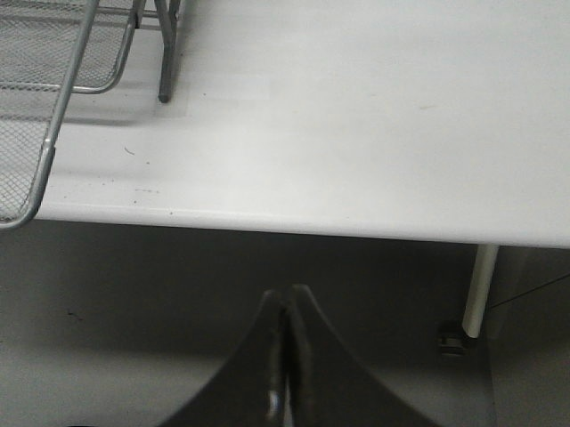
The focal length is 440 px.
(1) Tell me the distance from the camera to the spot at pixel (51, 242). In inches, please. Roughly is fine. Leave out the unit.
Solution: 45
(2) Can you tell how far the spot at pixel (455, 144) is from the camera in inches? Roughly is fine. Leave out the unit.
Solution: 16
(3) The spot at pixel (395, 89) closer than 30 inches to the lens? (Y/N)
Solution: Y
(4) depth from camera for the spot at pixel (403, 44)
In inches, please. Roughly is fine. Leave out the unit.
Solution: 17
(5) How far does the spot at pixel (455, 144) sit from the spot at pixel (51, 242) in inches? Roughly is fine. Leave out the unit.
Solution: 42
